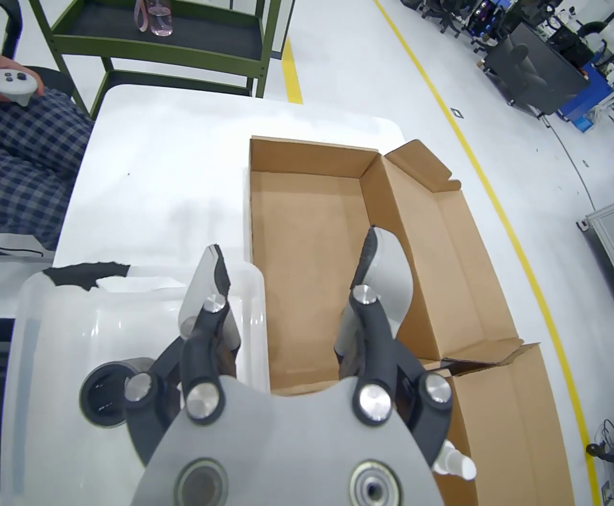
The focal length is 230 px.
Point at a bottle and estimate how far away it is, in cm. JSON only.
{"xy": [159, 11], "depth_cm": 70.0}
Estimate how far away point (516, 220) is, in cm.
157.2
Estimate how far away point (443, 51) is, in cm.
256.7
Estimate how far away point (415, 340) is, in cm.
29.6
